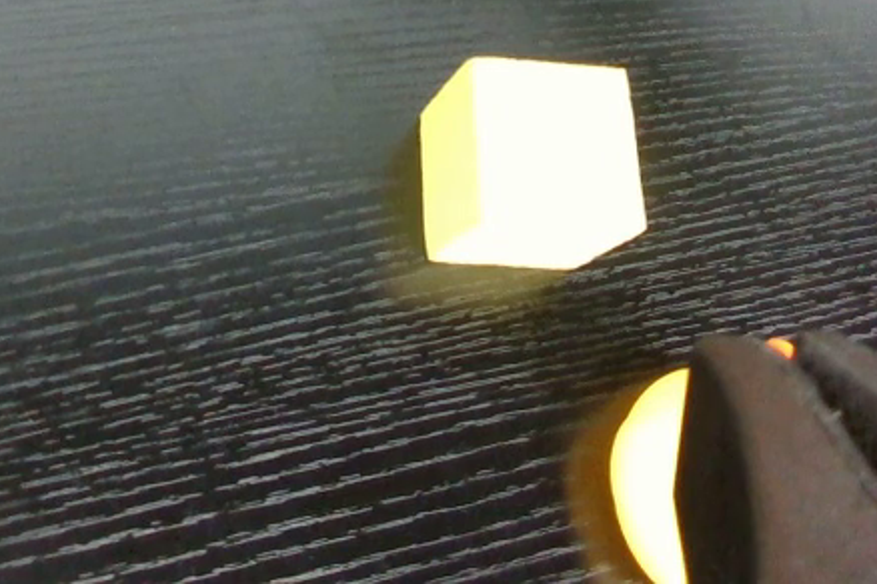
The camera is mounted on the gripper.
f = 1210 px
Give me the width of the yellow cube at (x=527, y=143), please.
4.9 cm.
From where this photo was taken, how far away is the yellow cube at (x=527, y=143)?
25.4 cm.
